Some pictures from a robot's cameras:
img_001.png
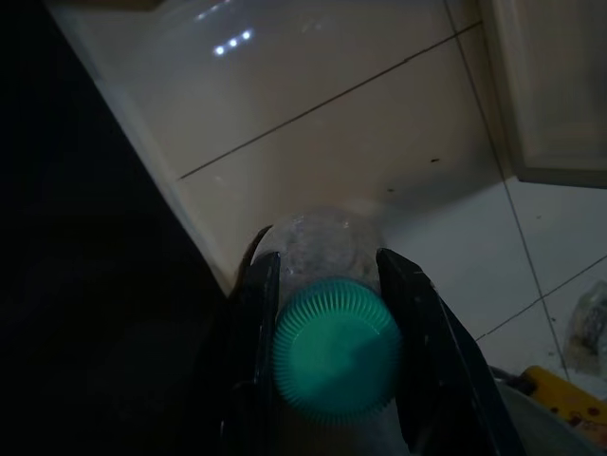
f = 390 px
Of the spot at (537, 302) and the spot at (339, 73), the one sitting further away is the spot at (537, 302).
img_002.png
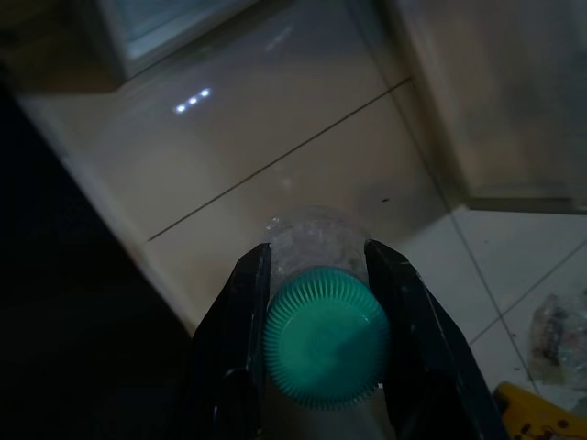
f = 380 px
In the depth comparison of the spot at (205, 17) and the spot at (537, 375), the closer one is the spot at (205, 17).
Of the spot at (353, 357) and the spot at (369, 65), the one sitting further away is the spot at (369, 65).
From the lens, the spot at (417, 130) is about 32.4 inches away.
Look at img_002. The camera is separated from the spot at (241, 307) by 3.0 inches.
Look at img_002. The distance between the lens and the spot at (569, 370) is 32.7 inches.
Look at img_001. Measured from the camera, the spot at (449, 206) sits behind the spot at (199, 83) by 6.1 inches.
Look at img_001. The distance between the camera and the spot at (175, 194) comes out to 25.9 inches.
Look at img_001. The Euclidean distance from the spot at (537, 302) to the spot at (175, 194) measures 31.2 inches.
